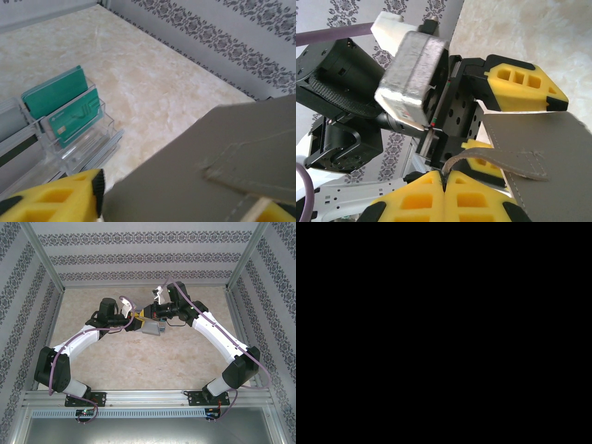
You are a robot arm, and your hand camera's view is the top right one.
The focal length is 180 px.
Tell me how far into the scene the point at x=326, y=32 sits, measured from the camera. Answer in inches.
~5 in
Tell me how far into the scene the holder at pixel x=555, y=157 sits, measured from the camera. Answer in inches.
~4 in
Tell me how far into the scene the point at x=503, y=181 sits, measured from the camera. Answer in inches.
~5 in
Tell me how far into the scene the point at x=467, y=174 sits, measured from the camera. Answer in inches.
~5 in
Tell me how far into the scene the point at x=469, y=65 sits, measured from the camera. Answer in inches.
~6 in
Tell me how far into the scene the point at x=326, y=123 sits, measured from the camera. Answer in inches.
~9 in
